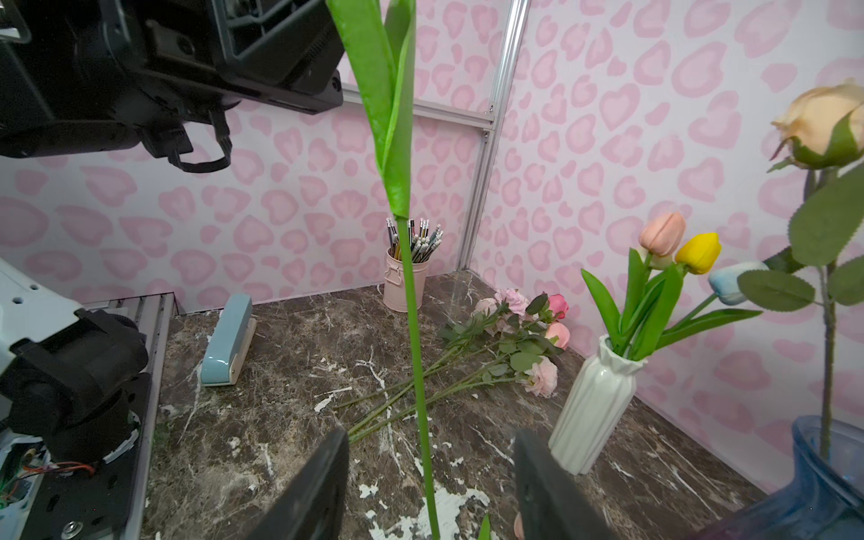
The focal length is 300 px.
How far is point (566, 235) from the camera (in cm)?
69.3
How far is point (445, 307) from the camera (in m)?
0.719
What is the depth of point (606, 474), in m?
0.419
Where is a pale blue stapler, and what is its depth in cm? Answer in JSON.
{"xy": [227, 341], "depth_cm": 44.1}
